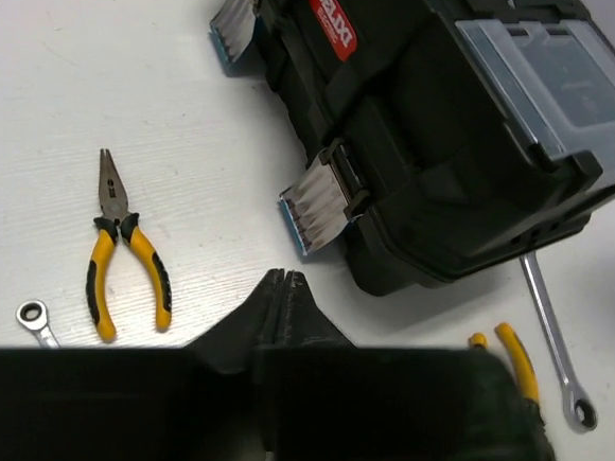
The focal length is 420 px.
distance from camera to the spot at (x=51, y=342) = 28.4 centimeters
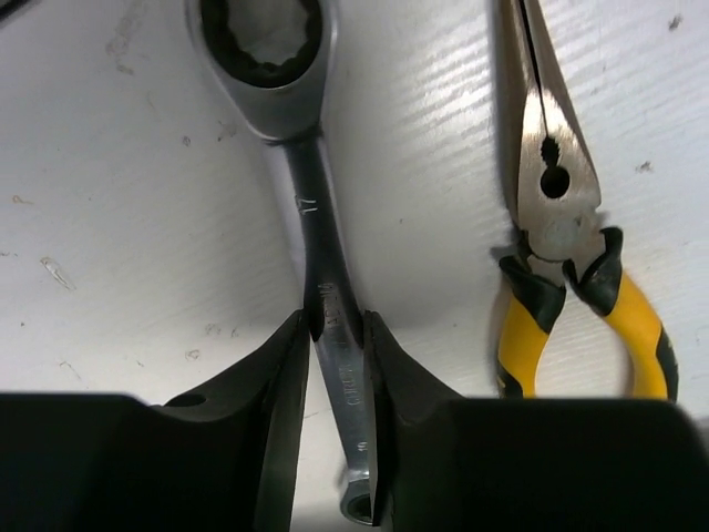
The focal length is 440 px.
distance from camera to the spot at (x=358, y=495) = 20.2 centimeters
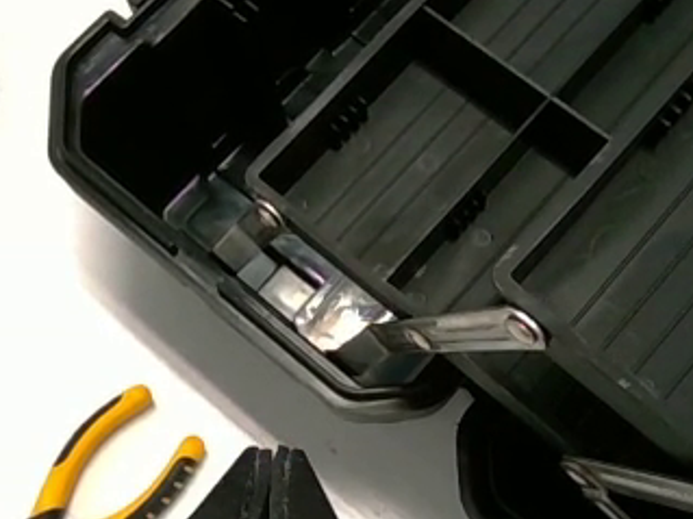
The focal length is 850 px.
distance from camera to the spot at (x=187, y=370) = 42.9 centimeters
